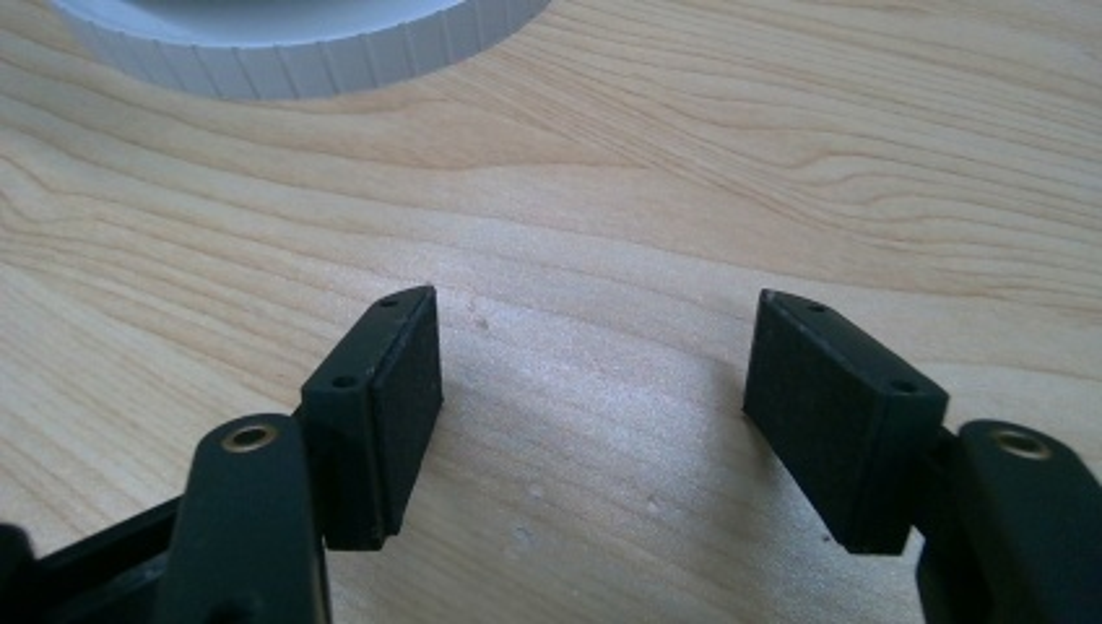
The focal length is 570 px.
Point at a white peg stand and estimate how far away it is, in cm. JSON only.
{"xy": [217, 48], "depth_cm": 13.5}
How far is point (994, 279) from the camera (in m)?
0.121
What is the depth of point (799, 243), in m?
0.125
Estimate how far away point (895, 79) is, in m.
0.152
